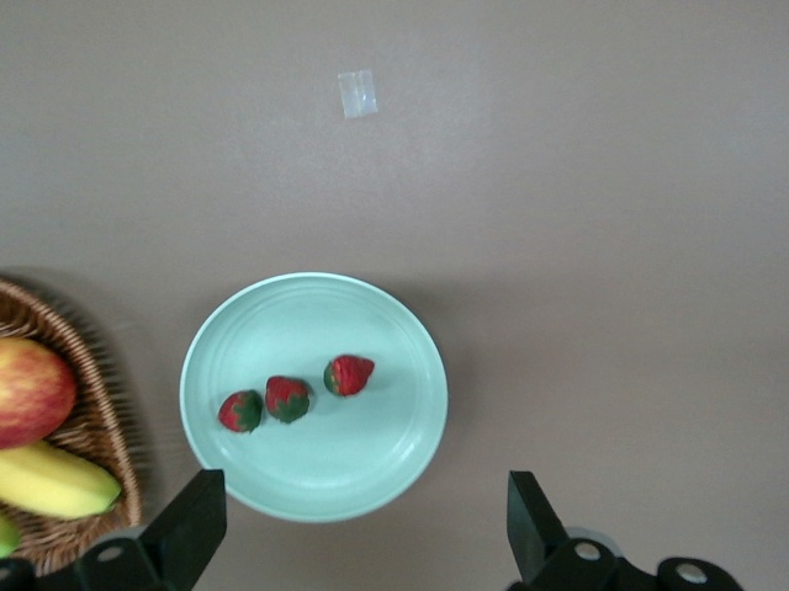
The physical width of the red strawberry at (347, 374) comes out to 30 mm.
